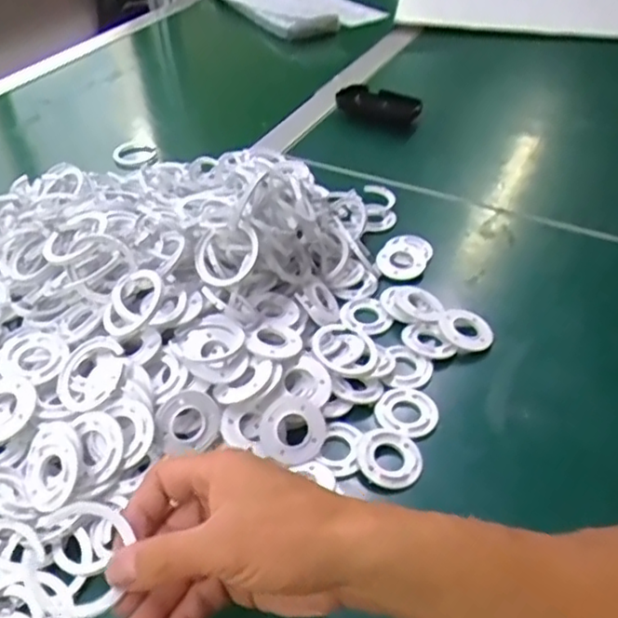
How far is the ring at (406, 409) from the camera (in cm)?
46.2
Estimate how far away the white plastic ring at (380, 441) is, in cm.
43.3
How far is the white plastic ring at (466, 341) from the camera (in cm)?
51.8
